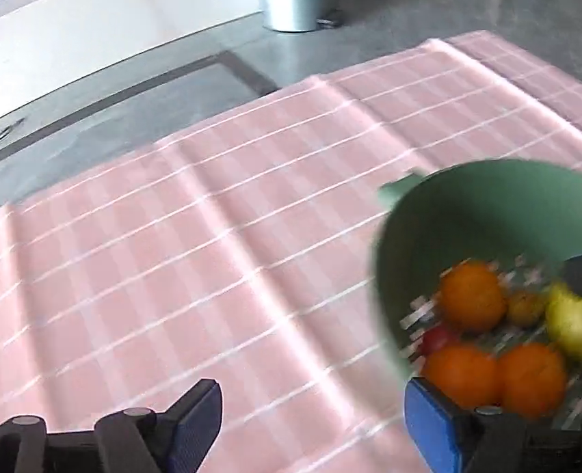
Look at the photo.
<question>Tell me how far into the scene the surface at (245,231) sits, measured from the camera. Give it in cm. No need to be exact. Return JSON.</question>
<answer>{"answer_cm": 38}</answer>
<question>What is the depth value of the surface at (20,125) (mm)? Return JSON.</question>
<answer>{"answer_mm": 1339}</answer>
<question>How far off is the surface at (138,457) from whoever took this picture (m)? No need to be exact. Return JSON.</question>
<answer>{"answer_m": 0.08}</answer>
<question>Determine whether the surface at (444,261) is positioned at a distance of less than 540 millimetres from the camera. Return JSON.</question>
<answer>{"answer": true}</answer>
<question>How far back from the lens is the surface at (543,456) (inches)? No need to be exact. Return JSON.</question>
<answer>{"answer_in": 3}</answer>
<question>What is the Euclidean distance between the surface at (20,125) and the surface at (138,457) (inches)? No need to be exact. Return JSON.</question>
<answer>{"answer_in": 60}</answer>
